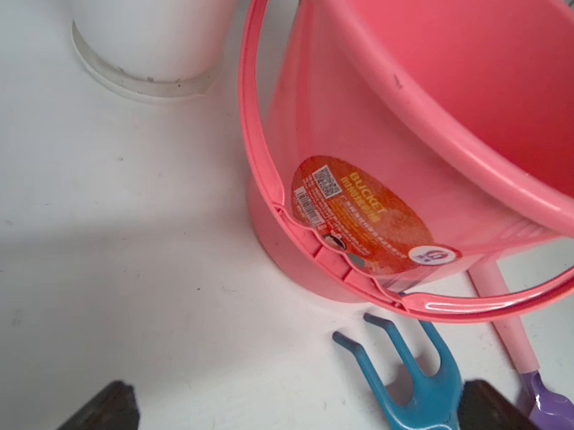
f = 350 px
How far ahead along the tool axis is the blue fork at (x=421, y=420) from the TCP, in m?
In the pointing direction, the distance still to close between the jaws and the blue fork at (x=421, y=420) is 0.077 m.
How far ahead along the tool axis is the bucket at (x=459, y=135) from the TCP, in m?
In the pointing direction, the distance still to close between the jaws and the bucket at (x=459, y=135) is 0.040 m.
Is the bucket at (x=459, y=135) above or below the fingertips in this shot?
The bucket at (x=459, y=135) appears above the fingertips in the shot.
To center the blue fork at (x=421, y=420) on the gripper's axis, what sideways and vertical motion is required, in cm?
To center the blue fork at (x=421, y=420) on the tool axis, the gripper moves 7.8 cm to the right and 13.4 cm down.
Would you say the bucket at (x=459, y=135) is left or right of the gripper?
In this image, the bucket at (x=459, y=135) sits on the gripper's right.
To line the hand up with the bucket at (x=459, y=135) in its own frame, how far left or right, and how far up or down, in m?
The sideways and vertical offset from the gripper's axis to the bucket at (x=459, y=135) is 0.048 m to the right and 0.056 m up.
